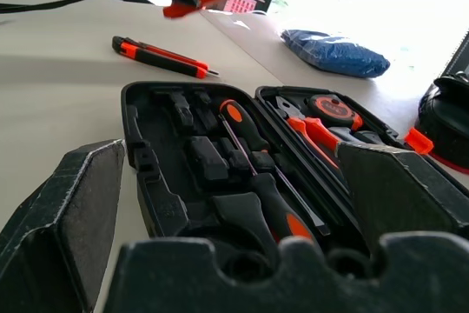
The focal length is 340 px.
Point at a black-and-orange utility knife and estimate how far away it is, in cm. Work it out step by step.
Position in the image: (163, 56)
Endpoints: (112, 42), (207, 74)
Size in the image = sqrt((207 - 112)^2 + (74 - 42)^2) = 100 px
Real size: about 13.4 cm
Depth = focal length * real size / size in the image = 340 * 13.4 / 100 = 45.6 cm
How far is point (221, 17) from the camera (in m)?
0.740
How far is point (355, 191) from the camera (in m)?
0.091
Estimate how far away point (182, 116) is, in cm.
31.9
